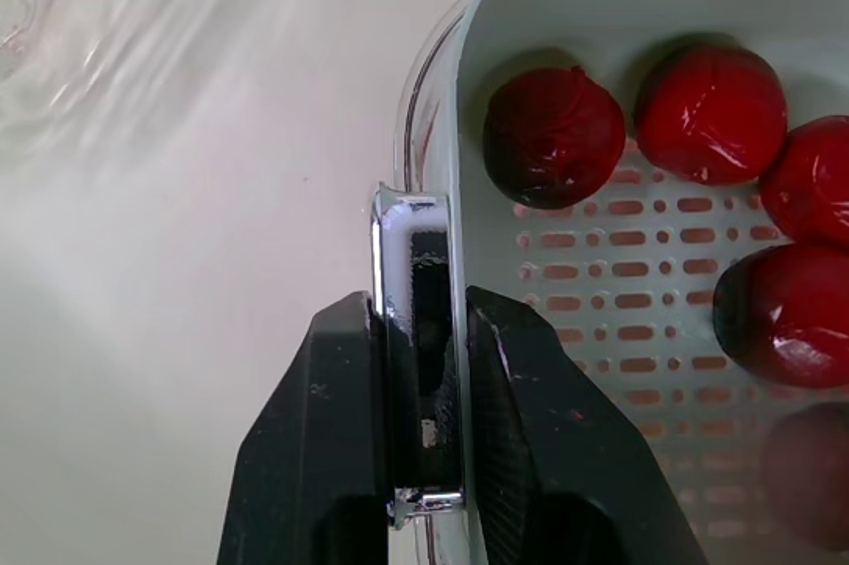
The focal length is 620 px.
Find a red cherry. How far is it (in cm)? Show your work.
Pixel: (710, 106)
Endpoints: (710, 46), (710, 184)
Apparent span = 184 - 46 = 138 px
Real span: about 2.9 cm
Distance from the camera = focal length * real span / apparent span = 620 * 2.9 / 138 = 13.0 cm
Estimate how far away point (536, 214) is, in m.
0.15
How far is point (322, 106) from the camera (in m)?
0.19
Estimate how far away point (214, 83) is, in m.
0.20
